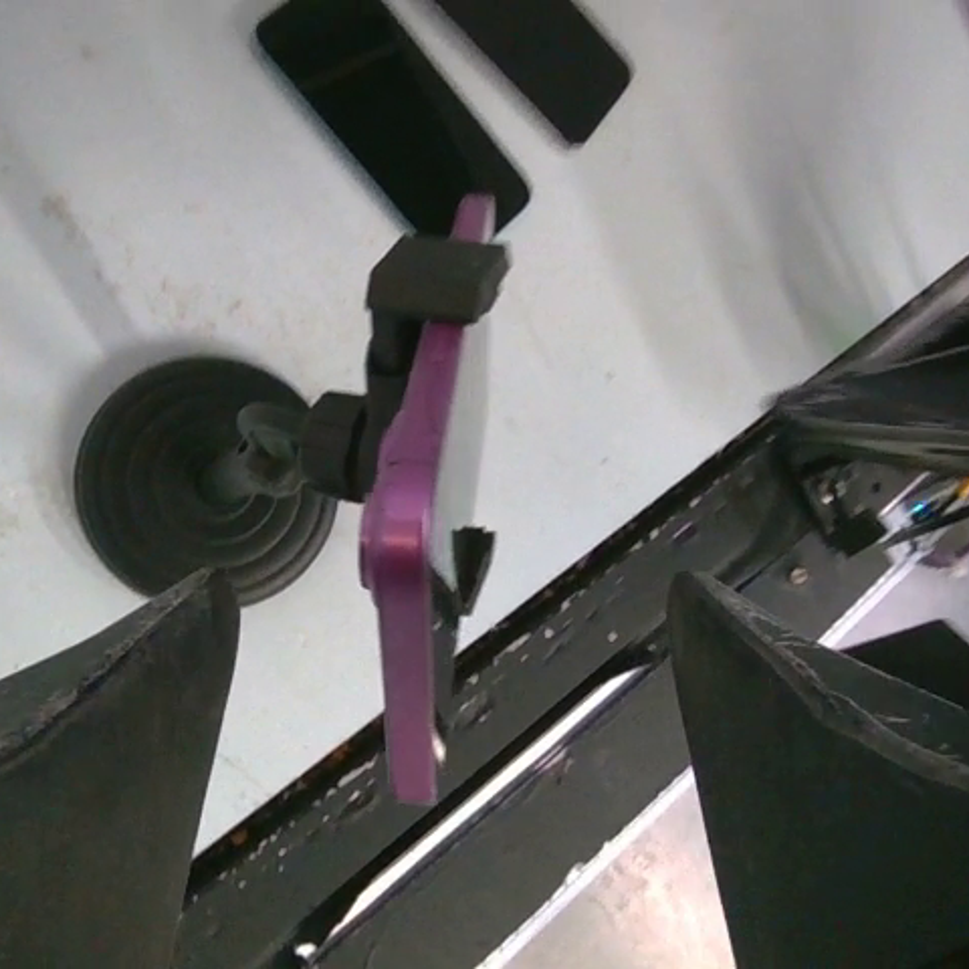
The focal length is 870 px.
Input: Check whether the purple phone @ (433, 439) sits less than 1.9 cm away from the jaw tips. Reply YES or NO.
Output: NO.
